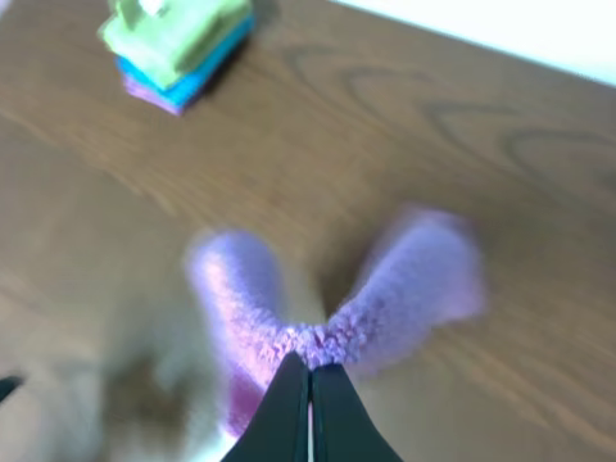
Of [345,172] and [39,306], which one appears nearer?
[345,172]

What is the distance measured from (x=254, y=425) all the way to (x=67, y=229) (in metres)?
0.562

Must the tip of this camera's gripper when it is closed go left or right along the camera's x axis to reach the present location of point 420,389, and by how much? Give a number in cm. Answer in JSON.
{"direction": "right", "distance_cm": 10.9}

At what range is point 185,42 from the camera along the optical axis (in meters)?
0.467

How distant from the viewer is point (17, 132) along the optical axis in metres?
0.600

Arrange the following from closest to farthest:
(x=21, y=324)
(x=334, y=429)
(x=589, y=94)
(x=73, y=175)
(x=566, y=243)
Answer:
1. (x=334, y=429)
2. (x=566, y=243)
3. (x=589, y=94)
4. (x=21, y=324)
5. (x=73, y=175)

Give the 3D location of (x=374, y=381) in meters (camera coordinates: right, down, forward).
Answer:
(0.065, 0.148, 0.410)

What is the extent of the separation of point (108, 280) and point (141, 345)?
94 mm

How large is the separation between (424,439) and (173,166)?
16.42 inches

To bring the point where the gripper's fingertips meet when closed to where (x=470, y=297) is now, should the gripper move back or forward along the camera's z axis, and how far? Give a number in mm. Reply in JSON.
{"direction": "forward", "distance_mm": 319}

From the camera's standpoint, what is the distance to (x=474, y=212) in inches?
17.19

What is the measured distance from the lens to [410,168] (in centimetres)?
46.4

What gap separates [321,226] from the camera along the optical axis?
1.528 ft

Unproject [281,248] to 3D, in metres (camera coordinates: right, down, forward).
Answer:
(-0.029, 0.019, 0.468)

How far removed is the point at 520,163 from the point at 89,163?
0.533m

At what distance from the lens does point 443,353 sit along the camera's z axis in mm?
405

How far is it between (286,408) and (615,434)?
42.4 cm

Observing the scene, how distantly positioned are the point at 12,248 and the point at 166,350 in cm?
27.1

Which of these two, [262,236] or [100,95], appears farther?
[100,95]

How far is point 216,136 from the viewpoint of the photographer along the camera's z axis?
0.527 m

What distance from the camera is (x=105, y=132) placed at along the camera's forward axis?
56.6cm

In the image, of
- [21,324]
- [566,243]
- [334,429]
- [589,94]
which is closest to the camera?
[334,429]

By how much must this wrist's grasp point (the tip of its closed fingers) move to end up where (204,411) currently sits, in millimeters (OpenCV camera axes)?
(-107, 154, 339)

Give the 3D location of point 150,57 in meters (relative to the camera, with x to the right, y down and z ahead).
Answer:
(-0.181, -0.200, 0.474)

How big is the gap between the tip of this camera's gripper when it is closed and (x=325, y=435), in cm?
3.6

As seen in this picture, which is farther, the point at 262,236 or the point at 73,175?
the point at 73,175

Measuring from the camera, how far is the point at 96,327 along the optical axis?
0.486m
